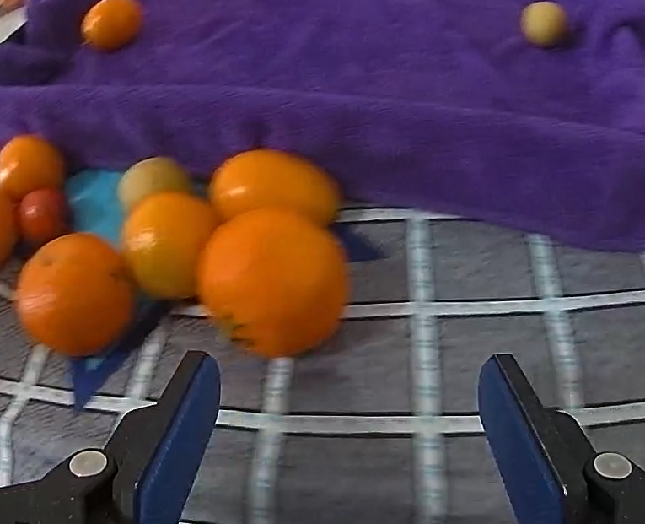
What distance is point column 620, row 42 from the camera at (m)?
roughly 0.189 meters
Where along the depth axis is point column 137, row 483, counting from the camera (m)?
roughly 0.072 meters
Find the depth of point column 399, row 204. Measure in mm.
roughly 184 millimeters
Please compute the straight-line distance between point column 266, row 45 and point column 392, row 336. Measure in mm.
roughly 175 millimeters
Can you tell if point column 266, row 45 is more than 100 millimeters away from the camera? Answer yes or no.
yes
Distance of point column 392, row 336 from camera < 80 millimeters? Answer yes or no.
no
